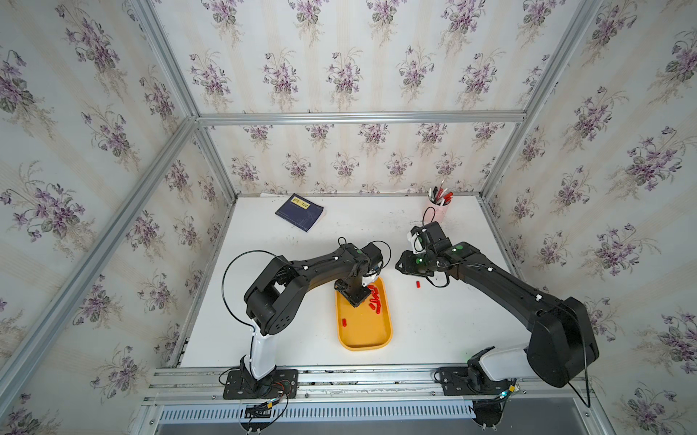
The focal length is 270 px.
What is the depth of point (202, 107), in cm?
93.9
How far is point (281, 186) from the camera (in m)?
1.236
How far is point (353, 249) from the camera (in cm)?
69.3
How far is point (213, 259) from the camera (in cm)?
106.1
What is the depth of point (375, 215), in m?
1.156
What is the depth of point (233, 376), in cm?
75.7
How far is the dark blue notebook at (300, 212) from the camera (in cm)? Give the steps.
Opposite edges: (293, 224), (307, 199)
Physical size ≈ 12.8 cm
Apparent size = sqrt((307 - 293)^2 + (224 - 199)^2) = 29 px
Distance = focal length * physical size / apparent size = 270 * 12.8 / 29 = 119.2 cm
